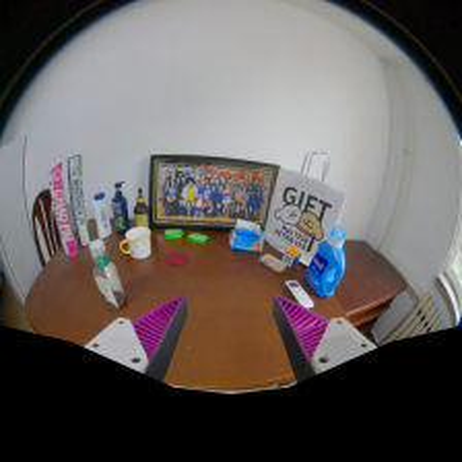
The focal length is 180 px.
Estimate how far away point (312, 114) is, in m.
0.74
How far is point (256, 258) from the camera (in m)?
0.71
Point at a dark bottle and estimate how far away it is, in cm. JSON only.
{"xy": [118, 207], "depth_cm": 65.2}
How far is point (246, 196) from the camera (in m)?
0.85
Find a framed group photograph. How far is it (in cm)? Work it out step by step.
Location: (211, 192)
Endpoints: (210, 227), (215, 157)
Size in the image = √((215 - 210)² + (227 - 157)²) = 70 px
Actual size ≈ 32.6 cm
Depth = focal length × actual size / size in the image = 180 × 32.6 / 70 = 83.8 cm
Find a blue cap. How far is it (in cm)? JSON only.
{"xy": [100, 196], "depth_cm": 59.4}
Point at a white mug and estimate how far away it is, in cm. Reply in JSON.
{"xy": [137, 242], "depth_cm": 55.8}
